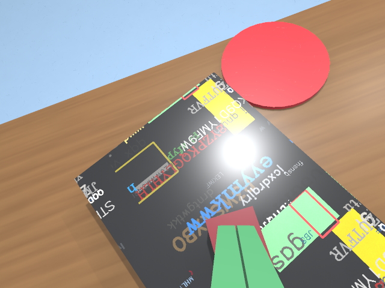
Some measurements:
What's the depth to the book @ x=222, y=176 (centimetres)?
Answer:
Estimated at 20.6 centimetres.
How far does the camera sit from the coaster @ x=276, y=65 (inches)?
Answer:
Estimated at 10.6 inches.
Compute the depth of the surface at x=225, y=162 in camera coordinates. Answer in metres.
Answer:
Roughly 0.210 metres from the viewpoint.
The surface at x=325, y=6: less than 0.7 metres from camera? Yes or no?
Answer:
Yes.
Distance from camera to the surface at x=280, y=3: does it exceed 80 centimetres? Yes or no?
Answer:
Yes.
